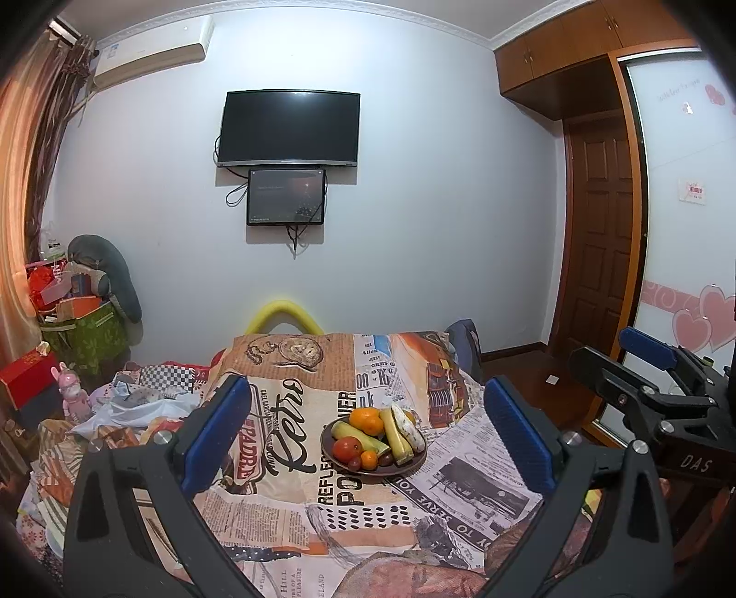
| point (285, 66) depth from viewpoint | 1153 millimetres |
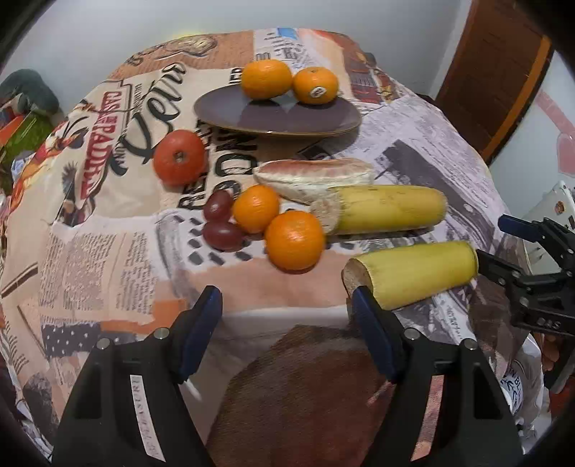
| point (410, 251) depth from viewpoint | 121 millimetres |
